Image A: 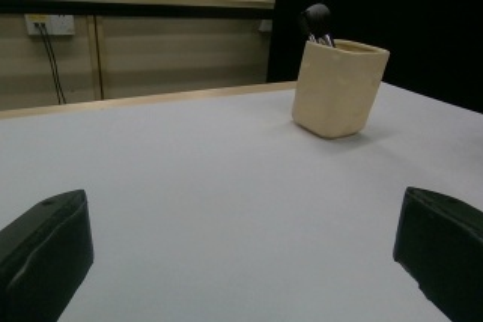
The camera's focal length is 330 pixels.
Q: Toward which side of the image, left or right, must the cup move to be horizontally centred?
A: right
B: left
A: B
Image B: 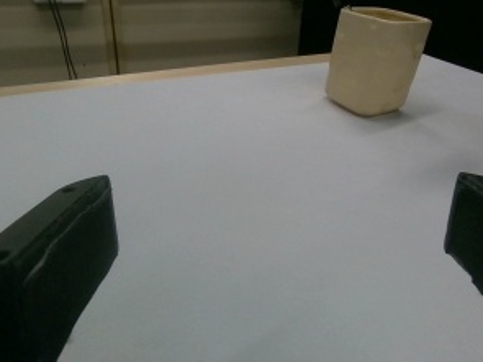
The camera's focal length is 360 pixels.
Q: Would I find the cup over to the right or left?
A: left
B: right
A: B
